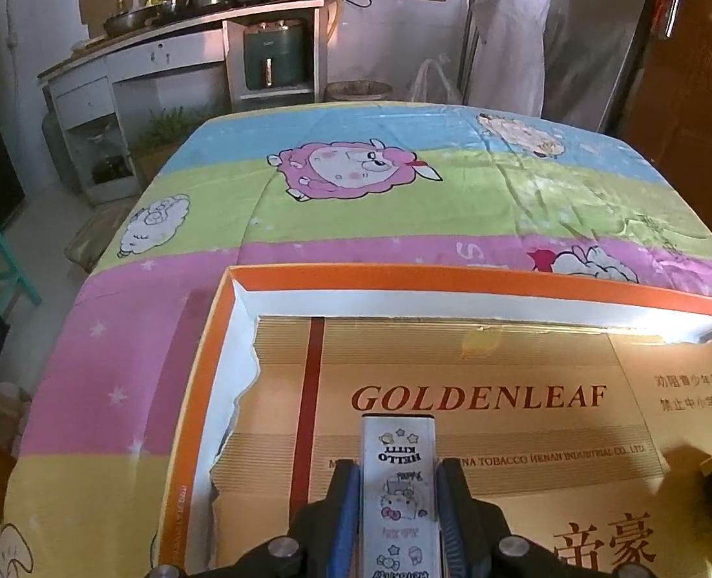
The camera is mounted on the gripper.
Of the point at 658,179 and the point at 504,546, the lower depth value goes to the point at 504,546.
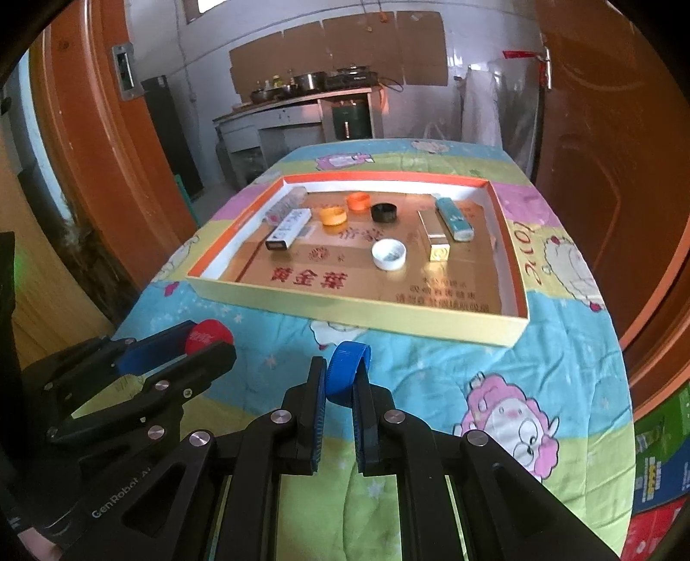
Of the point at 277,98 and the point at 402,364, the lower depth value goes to the point at 402,364.
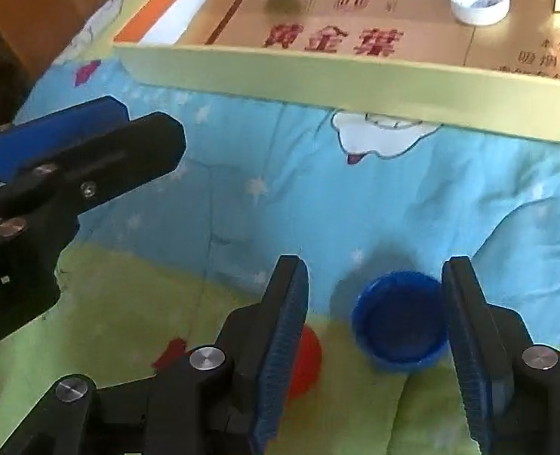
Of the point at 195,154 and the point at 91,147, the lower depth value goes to the point at 91,147.
